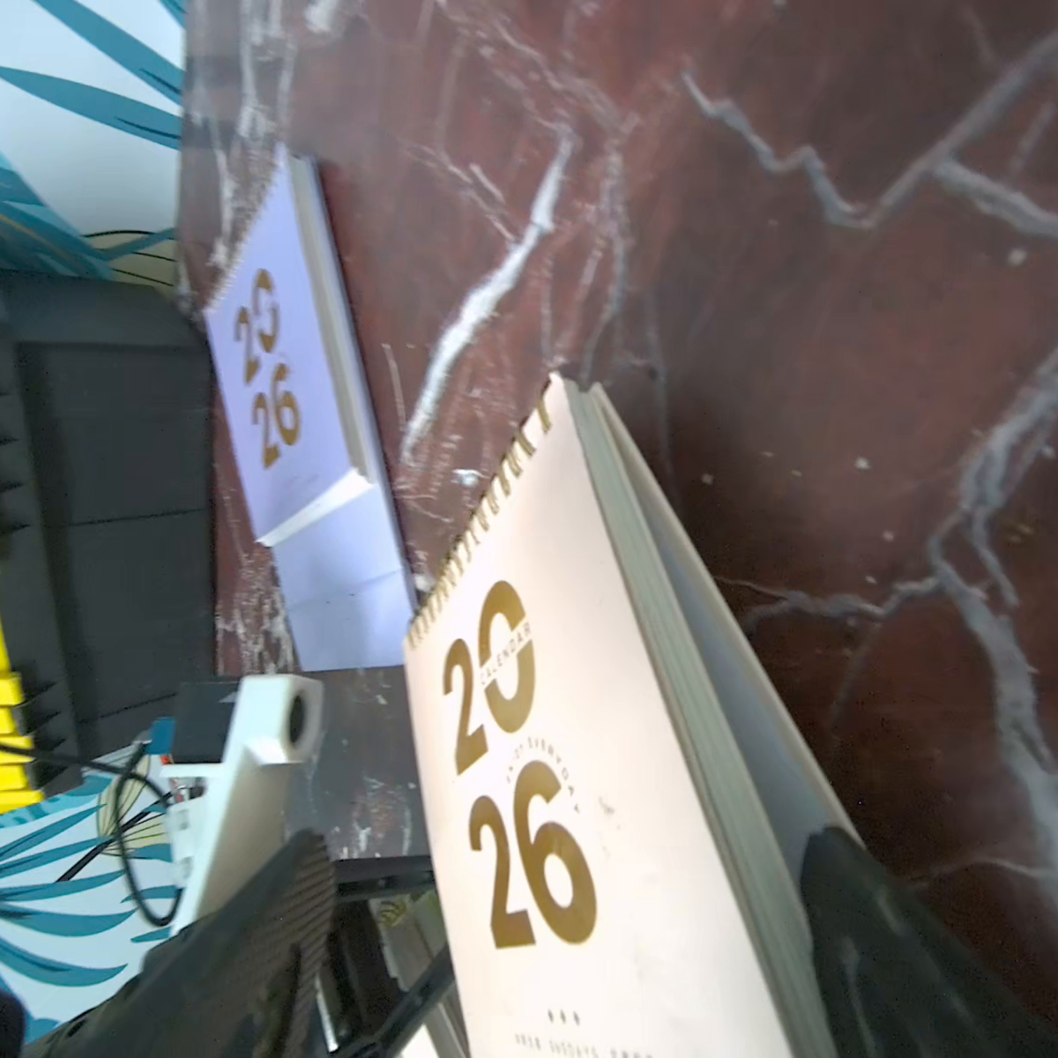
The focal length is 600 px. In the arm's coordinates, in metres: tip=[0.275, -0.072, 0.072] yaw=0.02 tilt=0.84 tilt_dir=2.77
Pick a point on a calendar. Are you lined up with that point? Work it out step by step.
Calendar: pixel (600, 733)
Where the gripper would land if it went straight down: (643, 804)
Error right in the picture ≈ -0.015 m
Error up in the picture ≈ 0.006 m
Picture right, in the arm's axes = (cos(yaw), sin(yaw)) = (cos(0.02), sin(0.02)) = (1.000, 0.020)
Picture up, in the arm's axes = (-sin(yaw), cos(yaw)) = (-0.020, 1.000)
Move = error right × picture right + error up × picture up = -0.015 × (1.000, 0.020) + 0.006 × (-0.020, 1.000) = (-0.015, 0.006) m
Target = tip + move = (0.275, -0.072) + (-0.015, 0.006) = (0.260, -0.066) m
Distance to move = √((-0.015)² + 0.006²) = 0.016 m
Lined up (within 0.02 m)? 0.016 < 0.02, so yes
